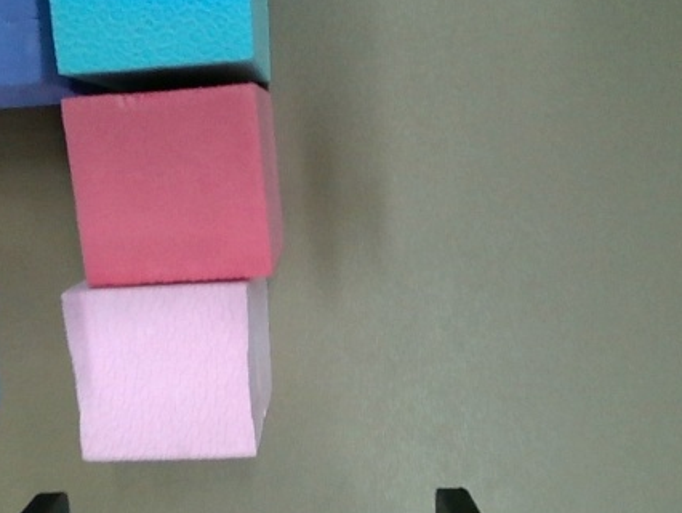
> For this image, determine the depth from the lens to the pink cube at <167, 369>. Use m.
Close to 0.195 metres.
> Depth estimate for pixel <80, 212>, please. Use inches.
Roughly 7.4 inches from the viewpoint.
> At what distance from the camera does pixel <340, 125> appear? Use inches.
Pixel <340, 125> sits about 9.7 inches away.
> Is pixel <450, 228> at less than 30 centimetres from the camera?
yes
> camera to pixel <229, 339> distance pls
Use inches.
Roughly 7.7 inches from the viewpoint.
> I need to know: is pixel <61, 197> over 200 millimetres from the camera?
yes
